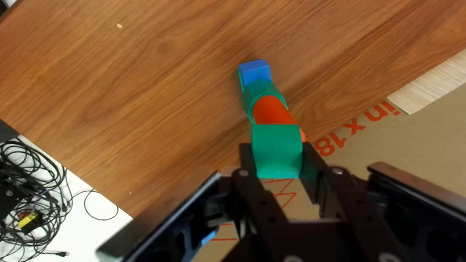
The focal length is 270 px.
I want the one farther from the camera, the orange cylindrical block at [271, 114] or the green block at [275, 138].
The orange cylindrical block

Could you tell me the width of the green block at [275, 138]?
2.8 centimeters

